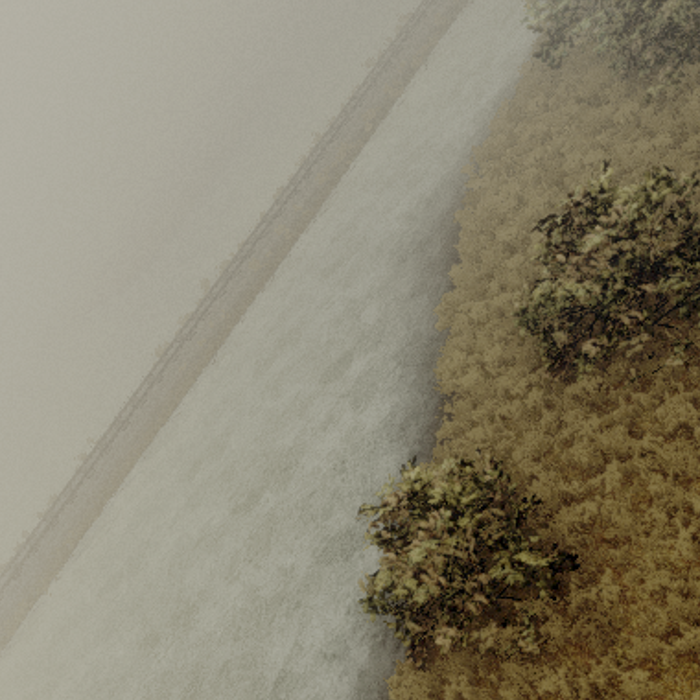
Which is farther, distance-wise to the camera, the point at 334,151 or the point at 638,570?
the point at 334,151

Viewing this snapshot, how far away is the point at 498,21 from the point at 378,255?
15815 mm

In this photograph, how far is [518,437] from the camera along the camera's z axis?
12.1 m

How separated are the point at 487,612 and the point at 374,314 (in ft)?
38.7

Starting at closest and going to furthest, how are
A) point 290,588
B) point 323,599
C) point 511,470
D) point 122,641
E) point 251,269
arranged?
point 511,470 < point 323,599 < point 290,588 < point 122,641 < point 251,269

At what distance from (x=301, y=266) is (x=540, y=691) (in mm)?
22413

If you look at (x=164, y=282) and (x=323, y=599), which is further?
(x=164, y=282)

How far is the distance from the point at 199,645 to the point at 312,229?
21292mm

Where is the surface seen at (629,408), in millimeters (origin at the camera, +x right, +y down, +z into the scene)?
(4629, 1059, 10629)

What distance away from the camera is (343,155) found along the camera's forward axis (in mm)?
32865

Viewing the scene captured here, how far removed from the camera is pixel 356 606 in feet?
38.8

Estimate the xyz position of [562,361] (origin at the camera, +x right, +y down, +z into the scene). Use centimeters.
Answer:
(377, 30, 1137)

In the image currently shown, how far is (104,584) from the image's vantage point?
20406mm

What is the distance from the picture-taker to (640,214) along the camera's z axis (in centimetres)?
943

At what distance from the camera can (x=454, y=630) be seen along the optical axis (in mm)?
8273

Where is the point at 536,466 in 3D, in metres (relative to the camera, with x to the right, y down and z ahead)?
(3.28, 2.15, 10.89)

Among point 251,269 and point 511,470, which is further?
point 251,269

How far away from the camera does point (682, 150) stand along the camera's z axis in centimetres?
1401

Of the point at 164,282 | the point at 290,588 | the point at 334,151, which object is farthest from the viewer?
the point at 164,282

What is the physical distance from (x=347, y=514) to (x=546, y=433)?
16.5ft
